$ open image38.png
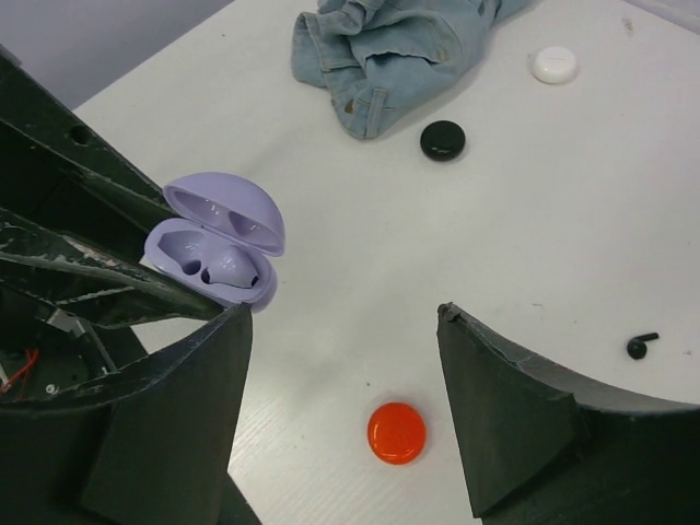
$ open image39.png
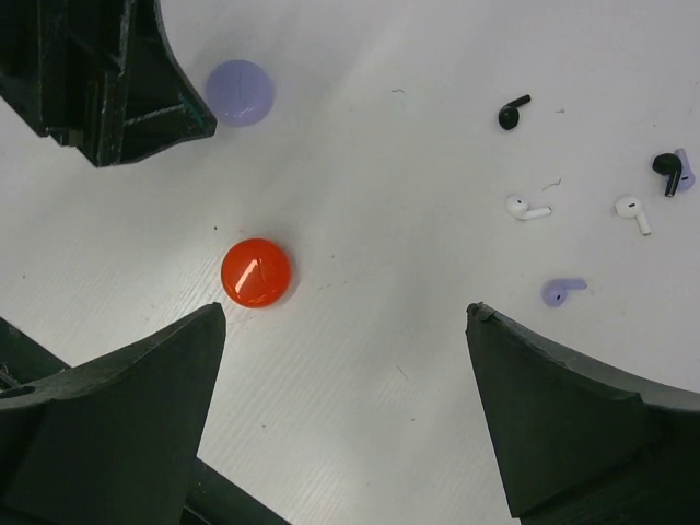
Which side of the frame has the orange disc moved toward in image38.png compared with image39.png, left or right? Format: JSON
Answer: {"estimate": "right"}
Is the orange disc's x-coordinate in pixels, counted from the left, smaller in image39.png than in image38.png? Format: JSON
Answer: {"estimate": "yes"}
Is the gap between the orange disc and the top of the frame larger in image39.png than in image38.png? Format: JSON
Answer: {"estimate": "no"}
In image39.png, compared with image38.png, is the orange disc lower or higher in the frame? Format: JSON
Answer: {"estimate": "higher"}
